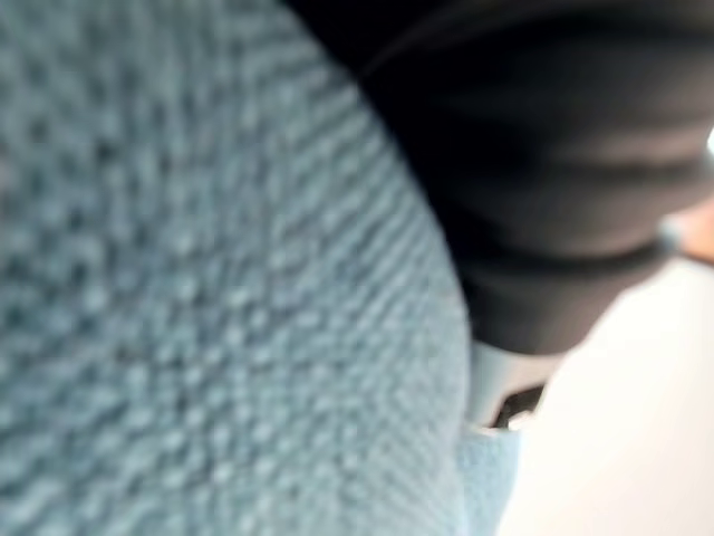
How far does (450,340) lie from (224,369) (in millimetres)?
47

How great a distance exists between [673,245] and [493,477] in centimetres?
9.1

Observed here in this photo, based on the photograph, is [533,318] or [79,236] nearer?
[79,236]

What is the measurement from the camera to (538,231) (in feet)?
0.216

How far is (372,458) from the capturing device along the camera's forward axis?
0.094 metres

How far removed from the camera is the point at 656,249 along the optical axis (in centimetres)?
7.0

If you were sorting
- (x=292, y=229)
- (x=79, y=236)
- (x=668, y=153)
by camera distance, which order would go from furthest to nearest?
1. (x=292, y=229)
2. (x=668, y=153)
3. (x=79, y=236)

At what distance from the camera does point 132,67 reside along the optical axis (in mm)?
38

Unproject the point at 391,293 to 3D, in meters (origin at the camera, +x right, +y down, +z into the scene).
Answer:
(0.005, 0.001, 0.065)

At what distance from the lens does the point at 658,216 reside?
0.065 m

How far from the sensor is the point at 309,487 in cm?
8.3

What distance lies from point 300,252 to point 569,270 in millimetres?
57

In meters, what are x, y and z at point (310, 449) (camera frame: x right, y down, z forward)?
(-0.013, 0.038, 0.083)

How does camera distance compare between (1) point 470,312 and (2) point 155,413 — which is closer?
(2) point 155,413

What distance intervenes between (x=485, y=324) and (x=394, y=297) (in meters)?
0.034

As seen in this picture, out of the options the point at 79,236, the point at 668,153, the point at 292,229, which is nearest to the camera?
the point at 79,236

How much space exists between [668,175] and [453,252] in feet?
0.127

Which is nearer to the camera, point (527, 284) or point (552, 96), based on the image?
point (552, 96)

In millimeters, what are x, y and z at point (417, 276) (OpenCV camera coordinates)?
(10, -2, 64)

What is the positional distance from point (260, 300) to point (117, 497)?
0.139 feet

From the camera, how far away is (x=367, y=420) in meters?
0.093

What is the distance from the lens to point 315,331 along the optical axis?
82 mm

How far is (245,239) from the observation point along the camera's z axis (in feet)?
0.244
